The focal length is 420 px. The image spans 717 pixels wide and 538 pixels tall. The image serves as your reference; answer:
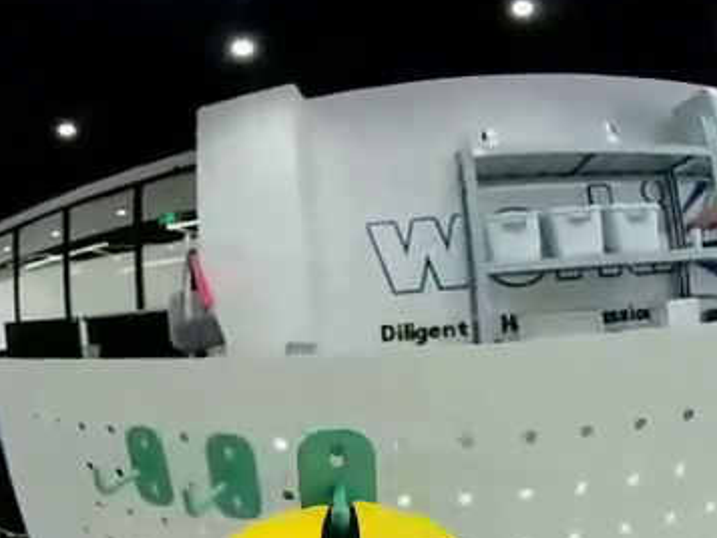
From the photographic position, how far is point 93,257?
3.61 m

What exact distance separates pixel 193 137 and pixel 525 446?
3.73m

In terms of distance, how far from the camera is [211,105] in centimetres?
267.4

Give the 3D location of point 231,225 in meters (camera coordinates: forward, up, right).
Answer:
(2.562, 0.278, -0.784)

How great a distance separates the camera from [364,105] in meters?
2.73

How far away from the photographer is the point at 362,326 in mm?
2638

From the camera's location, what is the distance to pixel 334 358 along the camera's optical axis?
0.17 meters

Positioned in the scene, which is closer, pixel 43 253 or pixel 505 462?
pixel 505 462

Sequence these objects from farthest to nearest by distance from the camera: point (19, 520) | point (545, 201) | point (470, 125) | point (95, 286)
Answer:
point (95, 286), point (470, 125), point (545, 201), point (19, 520)

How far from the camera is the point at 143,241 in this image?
3483 mm

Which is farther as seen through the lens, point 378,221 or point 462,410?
point 378,221

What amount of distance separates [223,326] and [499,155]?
1.86m

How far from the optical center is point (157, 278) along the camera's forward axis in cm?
342.9

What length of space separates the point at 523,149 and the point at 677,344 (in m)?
2.03

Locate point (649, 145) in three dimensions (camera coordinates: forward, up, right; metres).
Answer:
(1.873, 0.718, 1.602)

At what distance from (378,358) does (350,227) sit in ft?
8.32

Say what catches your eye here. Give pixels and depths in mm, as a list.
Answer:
- green hook (338, 468): 122 mm

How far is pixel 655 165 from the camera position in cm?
208.0
